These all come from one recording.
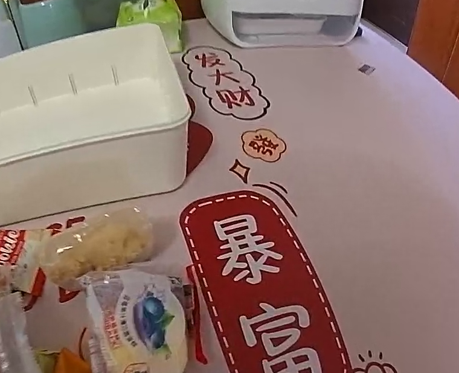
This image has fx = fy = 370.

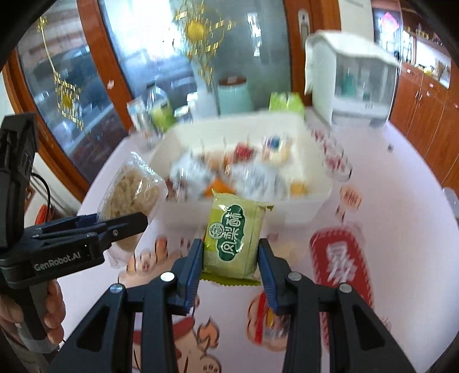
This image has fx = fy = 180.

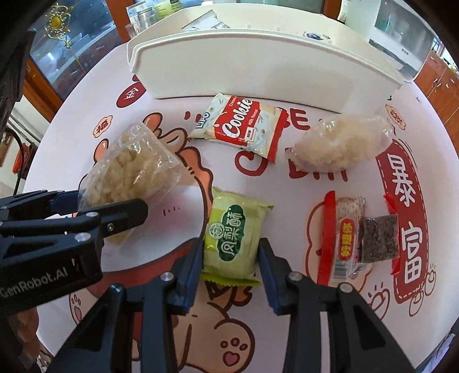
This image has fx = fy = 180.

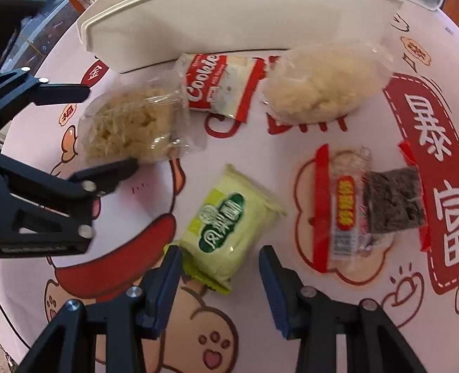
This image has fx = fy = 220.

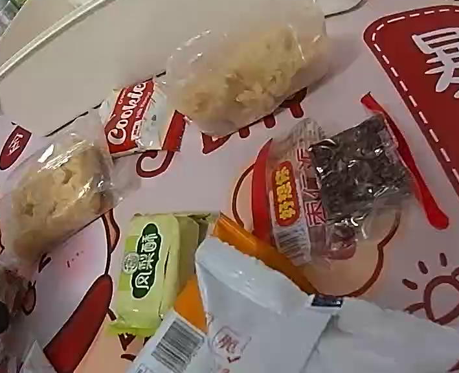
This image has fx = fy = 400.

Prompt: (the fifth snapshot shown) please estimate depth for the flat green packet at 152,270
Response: 7.3 inches.

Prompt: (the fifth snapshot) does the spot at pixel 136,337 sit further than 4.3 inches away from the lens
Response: Yep.

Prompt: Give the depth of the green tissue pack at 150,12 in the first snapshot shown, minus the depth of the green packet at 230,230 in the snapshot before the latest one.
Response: 16.5 inches.

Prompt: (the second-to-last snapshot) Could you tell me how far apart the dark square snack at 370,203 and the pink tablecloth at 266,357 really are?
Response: 4.6 inches.

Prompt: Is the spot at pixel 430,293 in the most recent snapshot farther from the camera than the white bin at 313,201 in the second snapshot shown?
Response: Nope.

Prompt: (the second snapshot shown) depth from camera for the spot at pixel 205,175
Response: 12.4 inches.

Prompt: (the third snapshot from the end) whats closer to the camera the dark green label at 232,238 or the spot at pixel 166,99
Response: The dark green label at 232,238.

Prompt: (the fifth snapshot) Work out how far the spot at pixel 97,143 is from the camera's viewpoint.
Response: 9.6 inches.

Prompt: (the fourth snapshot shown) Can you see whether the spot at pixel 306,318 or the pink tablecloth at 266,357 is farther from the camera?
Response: The pink tablecloth at 266,357.

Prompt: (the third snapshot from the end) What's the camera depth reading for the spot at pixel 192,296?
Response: 3.0 inches.

